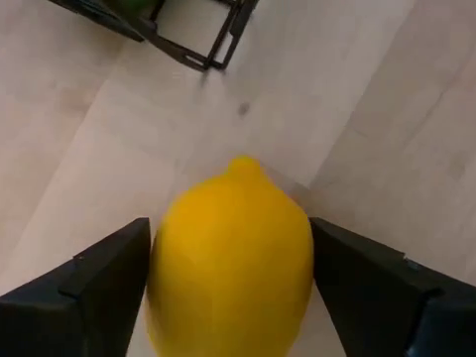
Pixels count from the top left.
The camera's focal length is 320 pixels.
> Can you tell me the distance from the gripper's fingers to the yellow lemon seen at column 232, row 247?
27 millimetres
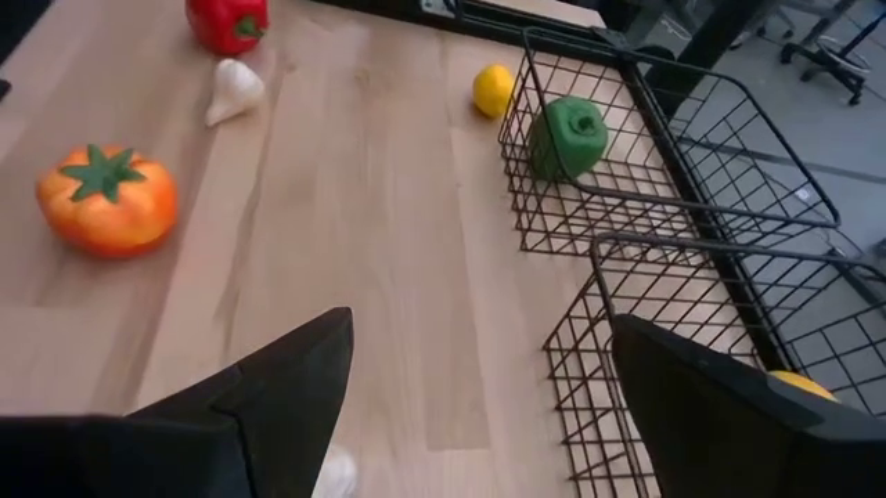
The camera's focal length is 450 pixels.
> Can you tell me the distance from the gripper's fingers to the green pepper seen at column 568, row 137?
387 millimetres
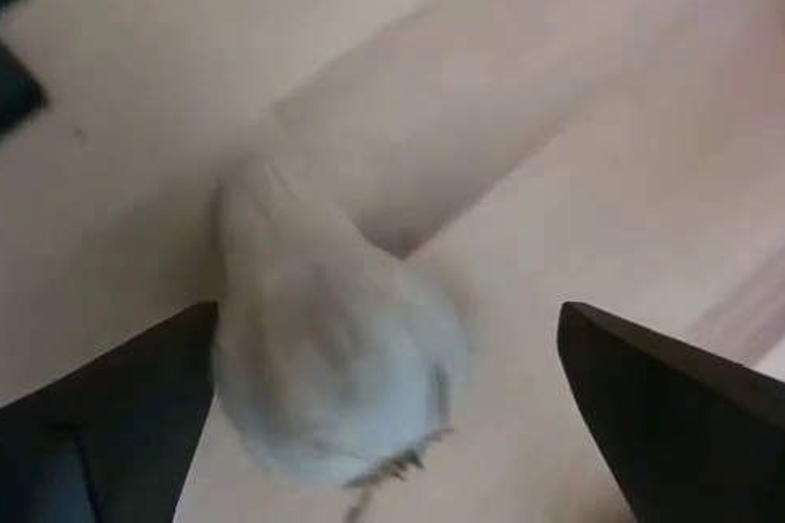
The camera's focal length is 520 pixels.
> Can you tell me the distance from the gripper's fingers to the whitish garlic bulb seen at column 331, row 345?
19 millimetres
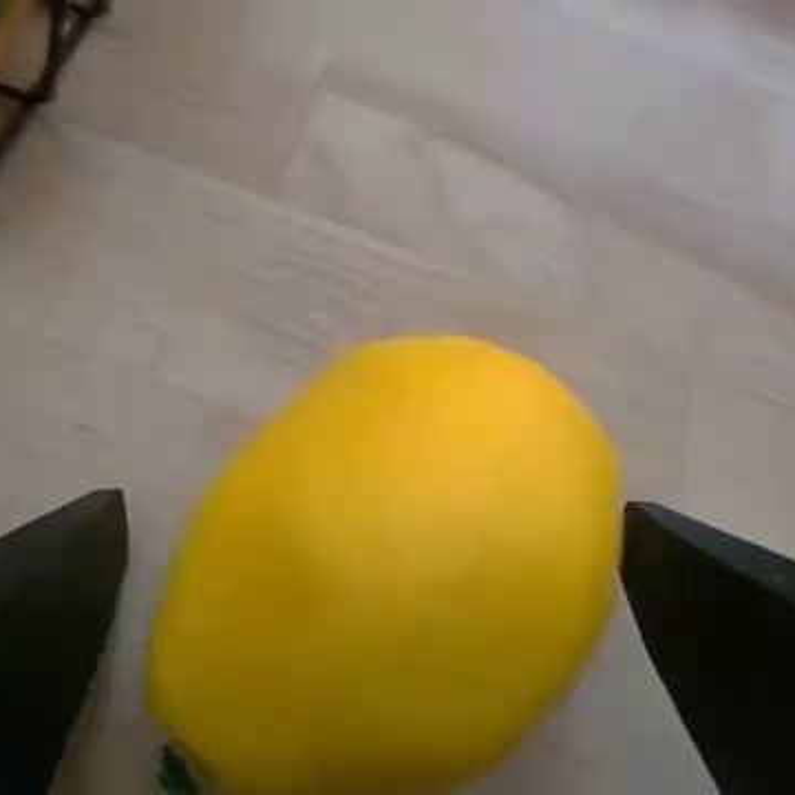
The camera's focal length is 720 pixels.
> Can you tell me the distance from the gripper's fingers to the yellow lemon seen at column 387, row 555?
39 millimetres
